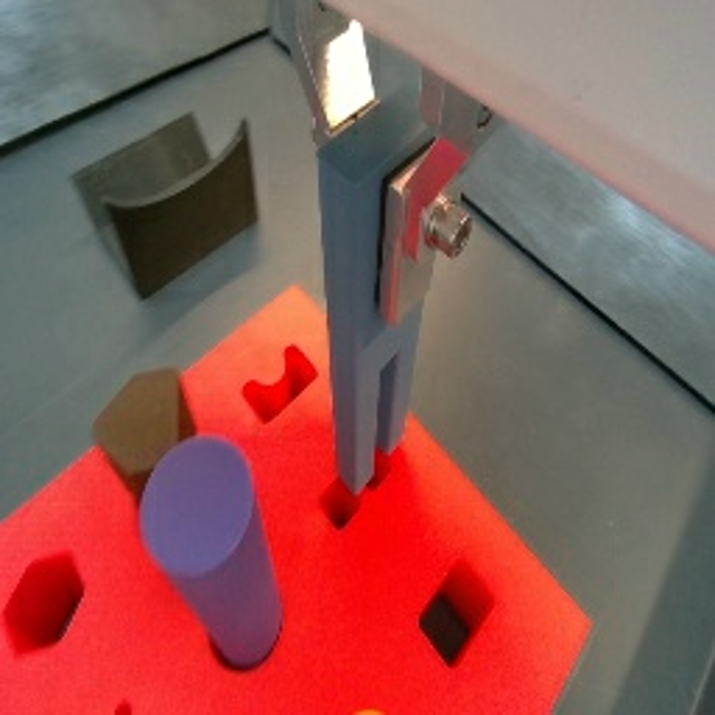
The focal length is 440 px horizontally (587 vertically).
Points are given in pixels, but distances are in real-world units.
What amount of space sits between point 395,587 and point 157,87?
0.503 m

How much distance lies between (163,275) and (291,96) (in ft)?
0.813

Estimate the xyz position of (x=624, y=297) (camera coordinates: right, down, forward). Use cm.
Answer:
(22.7, -3.9, 35.8)

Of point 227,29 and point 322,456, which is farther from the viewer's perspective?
point 227,29

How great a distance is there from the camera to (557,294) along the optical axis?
0.379 metres

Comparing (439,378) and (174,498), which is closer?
(174,498)

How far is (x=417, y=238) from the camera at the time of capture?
128 mm

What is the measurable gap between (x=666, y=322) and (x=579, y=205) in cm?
10.0

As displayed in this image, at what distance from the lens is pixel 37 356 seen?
33.0 cm

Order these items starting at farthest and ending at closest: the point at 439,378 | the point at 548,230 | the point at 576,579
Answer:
1. the point at 548,230
2. the point at 439,378
3. the point at 576,579

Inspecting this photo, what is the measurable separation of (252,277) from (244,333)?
103 mm

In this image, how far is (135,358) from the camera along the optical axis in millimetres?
332

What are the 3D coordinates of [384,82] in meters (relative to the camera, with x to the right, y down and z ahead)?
(0.039, -0.230, 0.480)

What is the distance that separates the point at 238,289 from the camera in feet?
1.211

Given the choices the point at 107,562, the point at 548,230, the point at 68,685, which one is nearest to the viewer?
the point at 68,685

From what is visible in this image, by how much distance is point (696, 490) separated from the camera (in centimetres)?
29.9

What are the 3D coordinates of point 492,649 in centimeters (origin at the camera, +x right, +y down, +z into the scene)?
(6.7, 10.2, 20.3)

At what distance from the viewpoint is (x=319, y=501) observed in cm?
23.5

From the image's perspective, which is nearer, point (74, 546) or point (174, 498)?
point (174, 498)

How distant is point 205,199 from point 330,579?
253mm

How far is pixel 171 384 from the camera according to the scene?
0.669ft

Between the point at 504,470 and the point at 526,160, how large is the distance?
0.226 m

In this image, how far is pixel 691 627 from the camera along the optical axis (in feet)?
0.847
